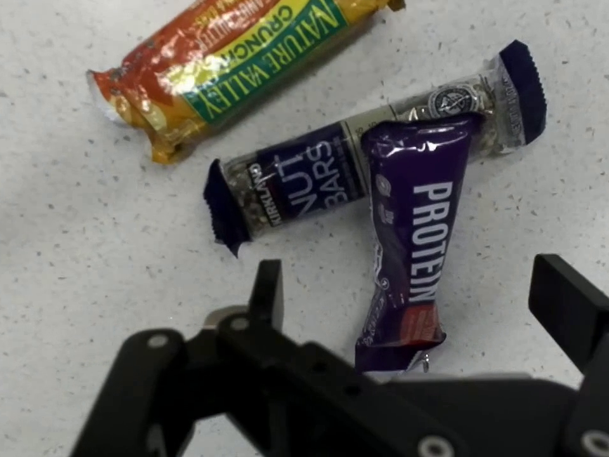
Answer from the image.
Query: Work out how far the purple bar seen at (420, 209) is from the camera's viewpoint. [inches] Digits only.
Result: 7.4
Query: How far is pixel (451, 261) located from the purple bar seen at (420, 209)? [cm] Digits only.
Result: 6.7
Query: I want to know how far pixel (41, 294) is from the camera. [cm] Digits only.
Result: 23.9
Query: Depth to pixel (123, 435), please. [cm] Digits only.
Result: 7.9
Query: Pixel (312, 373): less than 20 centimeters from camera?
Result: Yes.
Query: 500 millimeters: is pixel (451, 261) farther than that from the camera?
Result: No.
